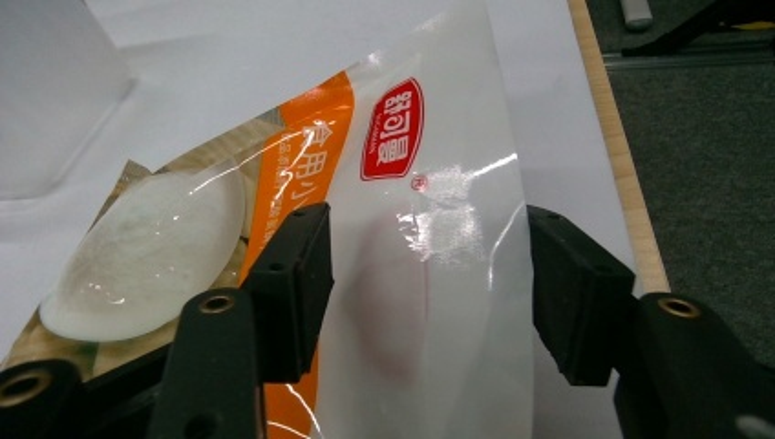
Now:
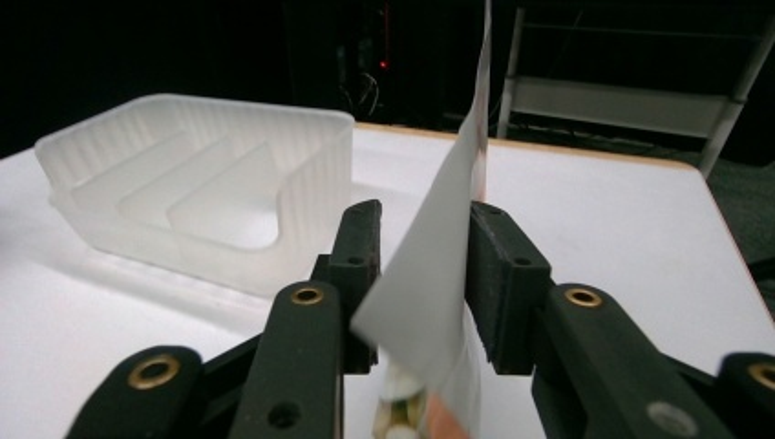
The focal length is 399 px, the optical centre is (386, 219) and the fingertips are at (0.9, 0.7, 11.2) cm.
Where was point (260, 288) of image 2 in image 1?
[17, 187]
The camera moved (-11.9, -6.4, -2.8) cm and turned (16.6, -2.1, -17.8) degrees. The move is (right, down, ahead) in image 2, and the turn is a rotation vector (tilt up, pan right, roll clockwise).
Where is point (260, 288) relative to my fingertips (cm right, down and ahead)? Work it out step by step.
Match in image 1: (17, 187)
Lens distortion: small
Corrected for the turn = (17, 187) rotated by (-16.6, 2.1, 17.8) degrees = (59, 196)
Parallax in x = 59 − 260 = -201 px
Pixels from centre = 59 − 386 = -327 px
Depth = (focal length × move right − pixels from centre × move ahead) / parallax = (399 × (-11.9) − (-327) × (-2.8)) / (-201) = (-4748.1 − 915.6) / (-201) = -5663.7 / (-201) = 28.2 cm
Right of the camera = (x − centre x) × depth / focal length = (260 − 386) × 28.2 / 399 = -8.9 cm
Down from the camera = (y − centre y) × depth / focal length = (288 − 219) × 28.2 / 399 = 4.9 cm
From the fingertips = (right, down, depth) − fingertips = (-8.9, 4.9, 28.2) − (0.9, 0.7, 11.2) = (-9.8, 4.2, 17.0) cm
Between the fingers? no
